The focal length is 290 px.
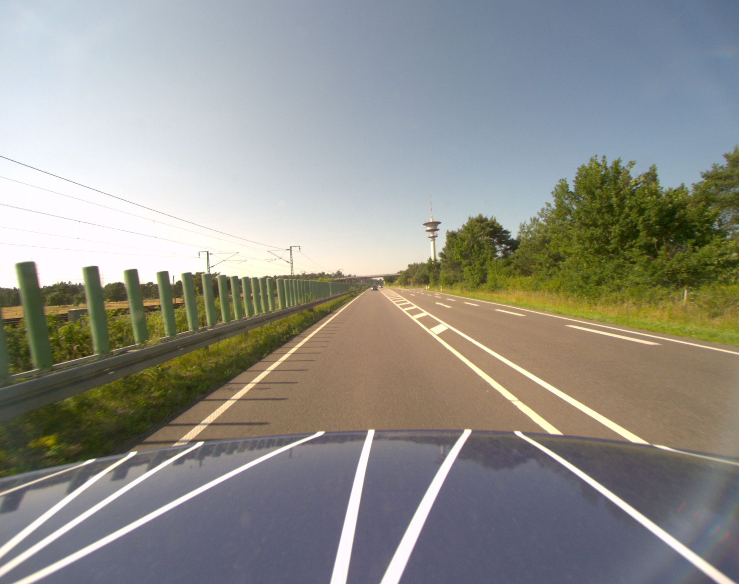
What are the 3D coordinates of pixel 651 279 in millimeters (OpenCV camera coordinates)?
(11791, -502, 11808)

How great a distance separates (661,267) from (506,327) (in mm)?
7451

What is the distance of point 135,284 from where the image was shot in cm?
457

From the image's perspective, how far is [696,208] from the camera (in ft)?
38.6

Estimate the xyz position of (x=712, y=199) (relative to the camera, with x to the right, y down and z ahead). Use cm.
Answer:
(1427, -383, 1169)

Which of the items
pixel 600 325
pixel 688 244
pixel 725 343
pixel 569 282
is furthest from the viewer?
pixel 569 282

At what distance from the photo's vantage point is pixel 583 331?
914 centimetres

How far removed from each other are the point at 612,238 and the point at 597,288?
10.0 ft

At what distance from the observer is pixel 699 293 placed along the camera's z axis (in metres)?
11.5

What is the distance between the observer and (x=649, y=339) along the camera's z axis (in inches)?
304

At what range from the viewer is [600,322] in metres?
10.2

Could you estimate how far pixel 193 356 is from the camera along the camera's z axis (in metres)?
5.37

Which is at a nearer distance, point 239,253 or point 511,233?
point 239,253

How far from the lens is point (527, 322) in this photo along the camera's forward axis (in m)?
11.5

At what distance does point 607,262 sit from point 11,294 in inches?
781

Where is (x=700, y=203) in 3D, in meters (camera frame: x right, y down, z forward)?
(13.72, -3.68, 11.67)

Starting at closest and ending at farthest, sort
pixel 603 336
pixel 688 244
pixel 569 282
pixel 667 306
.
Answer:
pixel 603 336 < pixel 667 306 < pixel 688 244 < pixel 569 282

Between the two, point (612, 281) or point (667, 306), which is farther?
point (612, 281)

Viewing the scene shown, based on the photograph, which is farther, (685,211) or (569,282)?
(569,282)

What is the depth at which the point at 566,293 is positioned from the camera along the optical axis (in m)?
17.3

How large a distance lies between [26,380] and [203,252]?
48.4 metres

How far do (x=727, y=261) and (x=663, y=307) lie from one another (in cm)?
283

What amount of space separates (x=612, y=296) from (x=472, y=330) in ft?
29.9
